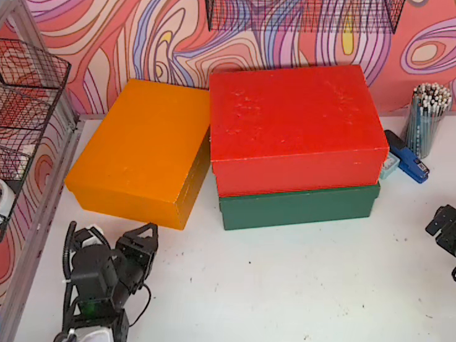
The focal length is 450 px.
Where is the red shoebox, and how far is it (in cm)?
(304, 129), 89.1 cm
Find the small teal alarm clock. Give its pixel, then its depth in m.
(391, 162), 1.093 m
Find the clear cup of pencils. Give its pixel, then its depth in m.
(430, 101), 1.007 m
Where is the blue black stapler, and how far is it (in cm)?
(406, 159), 109.2 cm
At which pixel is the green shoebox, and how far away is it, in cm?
(357, 203), 94.3 cm
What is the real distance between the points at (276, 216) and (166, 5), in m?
0.533
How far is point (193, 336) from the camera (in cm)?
99.0
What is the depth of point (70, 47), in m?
1.097
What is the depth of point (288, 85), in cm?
96.0
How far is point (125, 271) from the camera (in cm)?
76.4
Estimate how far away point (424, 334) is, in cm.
86.5
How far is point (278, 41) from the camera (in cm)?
109.8
